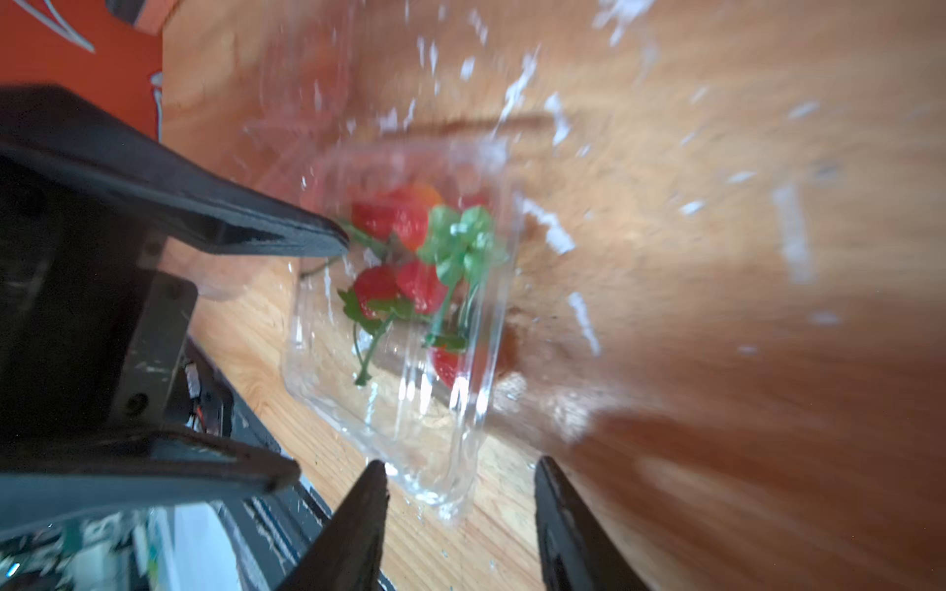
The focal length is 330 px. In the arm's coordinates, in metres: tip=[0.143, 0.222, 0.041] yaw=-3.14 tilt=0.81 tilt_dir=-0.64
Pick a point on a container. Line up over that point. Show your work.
Container: at (409, 410)
Where the gripper would land: (521, 443)
Error right in the picture ≈ -0.058 m
Error up in the picture ≈ -0.002 m
Picture right, in the arm's axes = (cos(yaw), sin(yaw)) = (cos(-3.14), sin(-3.14)) = (-1.000, -0.002)
Picture up, in the arm's axes = (-sin(yaw), cos(yaw)) = (0.002, -1.000)
Move = error right × picture right + error up × picture up = -0.058 × (-1.000, -0.002) + (-0.002) × (0.002, -1.000) = (0.058, 0.002) m
Target = tip + move = (0.143, 0.222) + (0.058, 0.002) = (0.201, 0.224) m
Distance to move = √(0.058² + 0.002²) = 0.058 m
Lined up before moving (within 0.02 m)? 0.058 ≥ 0.02, so no
